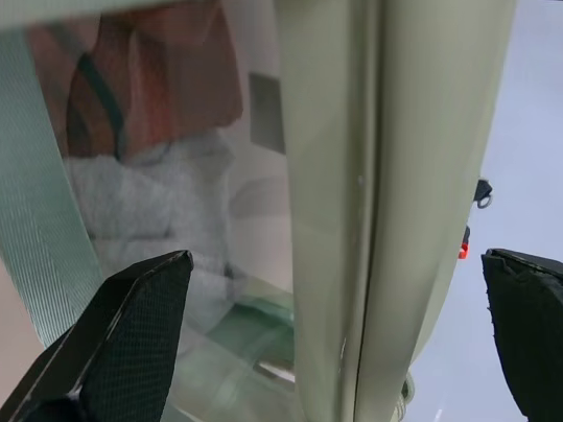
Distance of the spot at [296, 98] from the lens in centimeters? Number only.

7.6

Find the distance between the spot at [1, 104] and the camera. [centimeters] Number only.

8.9

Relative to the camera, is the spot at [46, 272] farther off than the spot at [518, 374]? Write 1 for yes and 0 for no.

1

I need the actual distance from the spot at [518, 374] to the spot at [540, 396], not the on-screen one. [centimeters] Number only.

0.8

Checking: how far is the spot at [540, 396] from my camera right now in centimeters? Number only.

7.2

